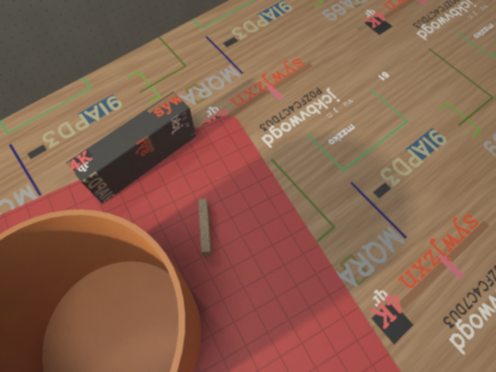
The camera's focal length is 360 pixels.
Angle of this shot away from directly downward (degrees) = 24
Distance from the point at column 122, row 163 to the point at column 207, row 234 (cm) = 11.0
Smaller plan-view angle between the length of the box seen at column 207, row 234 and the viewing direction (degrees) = 8
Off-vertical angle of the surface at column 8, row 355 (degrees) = 2
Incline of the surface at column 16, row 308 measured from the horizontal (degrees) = 88
